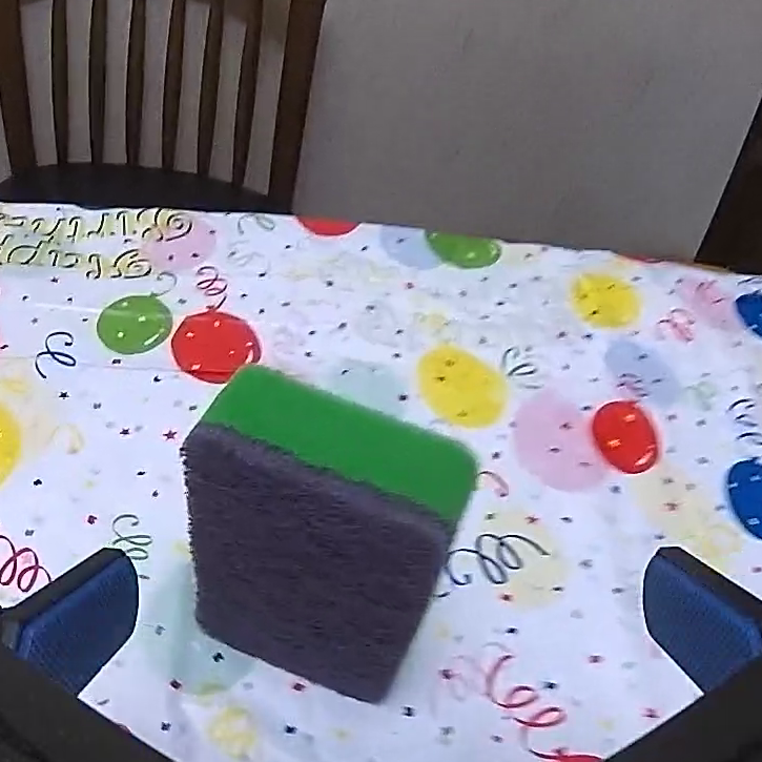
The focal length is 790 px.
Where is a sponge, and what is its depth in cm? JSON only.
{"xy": [326, 509], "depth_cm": 17.8}
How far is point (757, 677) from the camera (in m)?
0.074
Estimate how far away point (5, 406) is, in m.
0.302
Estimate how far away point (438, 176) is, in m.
1.146
